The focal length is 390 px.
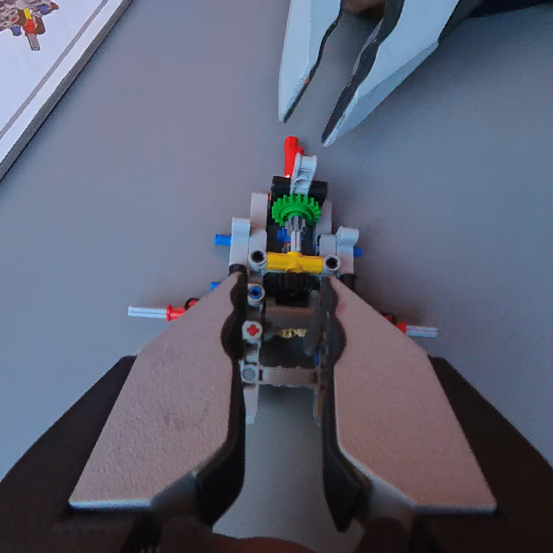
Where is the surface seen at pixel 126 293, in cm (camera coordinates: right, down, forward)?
(-6.7, 1.0, 17.7)

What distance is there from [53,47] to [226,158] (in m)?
0.10

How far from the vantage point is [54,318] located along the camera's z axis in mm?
168

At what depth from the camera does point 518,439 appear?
0.07 metres

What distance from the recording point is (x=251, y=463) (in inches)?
6.20

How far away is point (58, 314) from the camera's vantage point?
6.65 inches

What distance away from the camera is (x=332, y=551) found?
14.8cm

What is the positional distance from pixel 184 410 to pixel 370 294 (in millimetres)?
137

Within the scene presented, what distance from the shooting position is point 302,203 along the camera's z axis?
17.3 cm

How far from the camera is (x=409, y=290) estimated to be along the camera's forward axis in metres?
0.20

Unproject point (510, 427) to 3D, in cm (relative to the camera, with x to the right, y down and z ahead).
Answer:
(4.6, 3.0, 7.3)

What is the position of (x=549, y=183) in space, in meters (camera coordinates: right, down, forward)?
(0.170, -0.055, 0.246)

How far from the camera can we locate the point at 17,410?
152mm

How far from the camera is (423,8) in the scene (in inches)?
7.02
